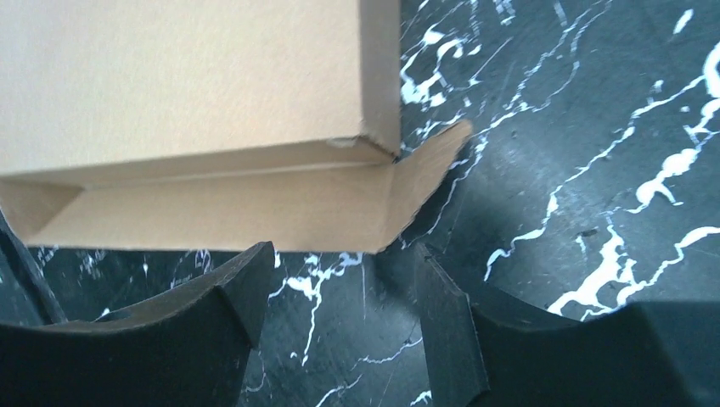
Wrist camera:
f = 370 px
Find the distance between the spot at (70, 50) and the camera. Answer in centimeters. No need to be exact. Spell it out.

Twenty centimetres

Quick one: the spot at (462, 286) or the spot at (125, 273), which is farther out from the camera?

The spot at (125, 273)

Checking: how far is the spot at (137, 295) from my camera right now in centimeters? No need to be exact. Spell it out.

Twenty-seven centimetres

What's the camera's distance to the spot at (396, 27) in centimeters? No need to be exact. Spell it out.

Twenty centimetres

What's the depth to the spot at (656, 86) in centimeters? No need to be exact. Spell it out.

Sixteen centimetres

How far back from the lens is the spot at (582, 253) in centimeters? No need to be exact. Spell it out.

Seventeen centimetres

